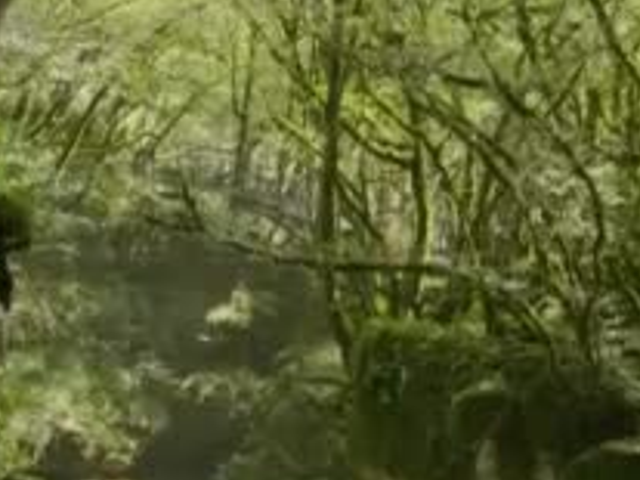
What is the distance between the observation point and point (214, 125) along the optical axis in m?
20.1

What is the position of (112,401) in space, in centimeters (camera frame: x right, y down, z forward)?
(-285, 221, 2188)

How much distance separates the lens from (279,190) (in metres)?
25.3

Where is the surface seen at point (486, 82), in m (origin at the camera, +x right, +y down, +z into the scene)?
(1.14, -1.08, 10.97)

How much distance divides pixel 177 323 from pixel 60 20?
14.8m

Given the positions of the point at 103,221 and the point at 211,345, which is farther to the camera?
the point at 211,345

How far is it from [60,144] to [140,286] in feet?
36.2

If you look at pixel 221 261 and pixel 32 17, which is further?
pixel 221 261

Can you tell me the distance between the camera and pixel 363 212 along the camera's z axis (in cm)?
1480

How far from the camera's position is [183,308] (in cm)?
2689

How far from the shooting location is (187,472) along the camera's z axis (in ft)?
84.3

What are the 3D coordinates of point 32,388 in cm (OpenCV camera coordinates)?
(-350, 180, 1936)

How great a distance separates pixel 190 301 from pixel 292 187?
8.94 ft

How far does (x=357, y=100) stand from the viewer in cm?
1476

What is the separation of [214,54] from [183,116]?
141 inches

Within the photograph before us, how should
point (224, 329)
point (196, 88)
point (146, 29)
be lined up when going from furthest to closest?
point (224, 329) → point (196, 88) → point (146, 29)

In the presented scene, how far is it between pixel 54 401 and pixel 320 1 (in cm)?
942

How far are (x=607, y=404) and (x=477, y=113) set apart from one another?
182 inches

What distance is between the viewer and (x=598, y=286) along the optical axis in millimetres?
10471

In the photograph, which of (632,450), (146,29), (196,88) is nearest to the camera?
(632,450)

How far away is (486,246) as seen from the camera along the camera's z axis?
579 inches

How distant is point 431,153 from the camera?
1310cm

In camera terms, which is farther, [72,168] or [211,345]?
[211,345]
